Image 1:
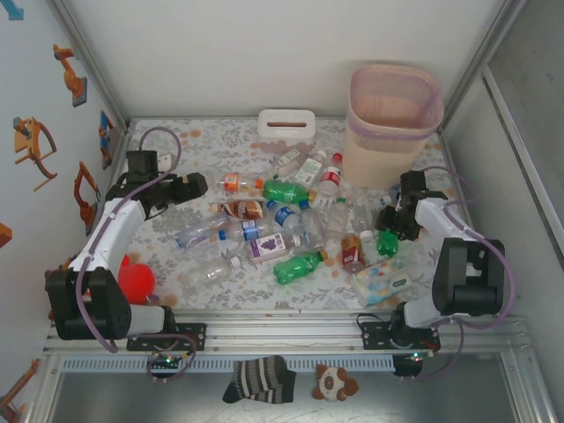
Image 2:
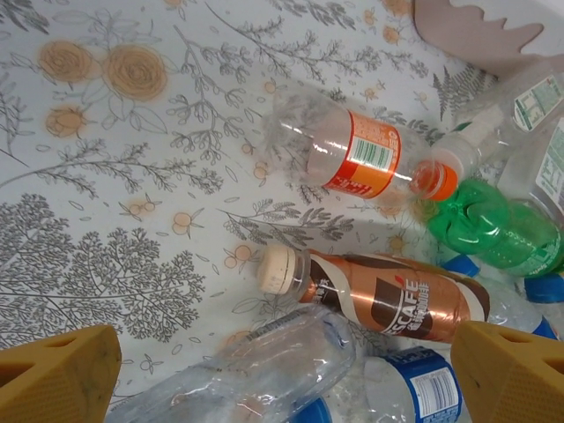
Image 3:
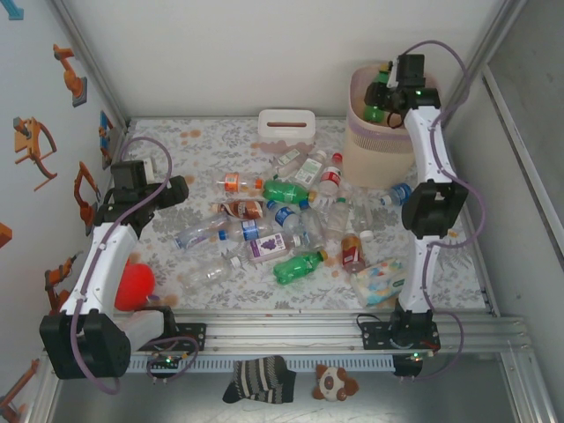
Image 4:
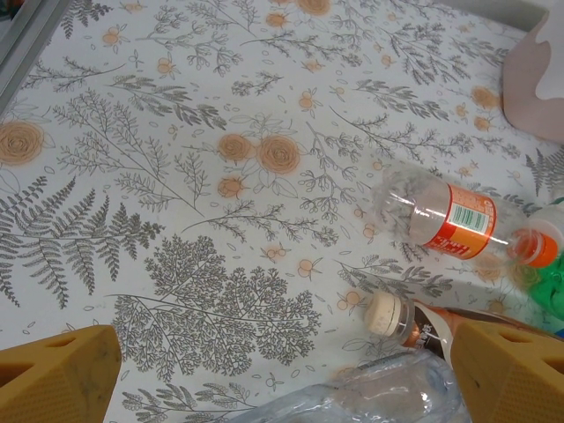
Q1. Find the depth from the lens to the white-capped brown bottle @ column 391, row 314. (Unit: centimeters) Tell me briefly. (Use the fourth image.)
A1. About 25.9 cm.

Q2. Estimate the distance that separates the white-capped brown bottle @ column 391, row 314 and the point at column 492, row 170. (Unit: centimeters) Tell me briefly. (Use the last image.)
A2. About 21.3 cm, straight-line.

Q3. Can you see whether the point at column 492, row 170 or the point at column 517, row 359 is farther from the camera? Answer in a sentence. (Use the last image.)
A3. The point at column 492, row 170 lies farther out.

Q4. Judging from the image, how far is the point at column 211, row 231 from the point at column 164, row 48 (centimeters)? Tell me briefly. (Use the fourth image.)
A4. Roughly 18.9 cm.

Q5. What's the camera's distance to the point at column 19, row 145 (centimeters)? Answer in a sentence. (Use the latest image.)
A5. I'd estimate 27.9 cm.

